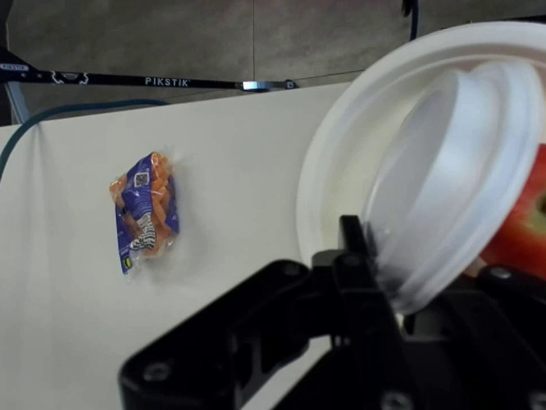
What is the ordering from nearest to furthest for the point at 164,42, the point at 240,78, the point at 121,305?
the point at 121,305 < the point at 240,78 < the point at 164,42

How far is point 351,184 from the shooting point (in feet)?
0.978

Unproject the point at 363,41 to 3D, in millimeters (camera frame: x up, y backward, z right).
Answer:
(478, -1211, 265)

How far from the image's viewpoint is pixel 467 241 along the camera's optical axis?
0.349ft

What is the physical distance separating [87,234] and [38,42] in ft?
7.438

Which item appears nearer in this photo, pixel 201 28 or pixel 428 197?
pixel 428 197

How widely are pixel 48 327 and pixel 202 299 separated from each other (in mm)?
287

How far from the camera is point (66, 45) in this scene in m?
2.141

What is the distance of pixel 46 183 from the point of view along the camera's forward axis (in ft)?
1.769

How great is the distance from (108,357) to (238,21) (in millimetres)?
1297

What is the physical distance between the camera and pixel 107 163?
46.6 cm

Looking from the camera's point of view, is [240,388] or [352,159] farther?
[352,159]

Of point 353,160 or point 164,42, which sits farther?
point 164,42

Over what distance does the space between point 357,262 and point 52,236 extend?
51.3 centimetres

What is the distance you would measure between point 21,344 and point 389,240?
2.089 feet

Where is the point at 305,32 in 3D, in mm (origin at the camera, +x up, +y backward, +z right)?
(547, -1325, 104)

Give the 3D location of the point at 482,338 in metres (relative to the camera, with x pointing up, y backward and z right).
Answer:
(-0.028, -0.086, 0.044)

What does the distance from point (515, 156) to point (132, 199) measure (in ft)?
1.087

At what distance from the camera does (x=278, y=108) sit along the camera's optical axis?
334 millimetres

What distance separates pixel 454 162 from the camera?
0.109 meters

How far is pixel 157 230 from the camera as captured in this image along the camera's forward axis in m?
0.373

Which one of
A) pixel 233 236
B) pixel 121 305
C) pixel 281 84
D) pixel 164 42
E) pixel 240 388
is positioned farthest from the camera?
pixel 164 42

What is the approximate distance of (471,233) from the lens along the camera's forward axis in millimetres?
106
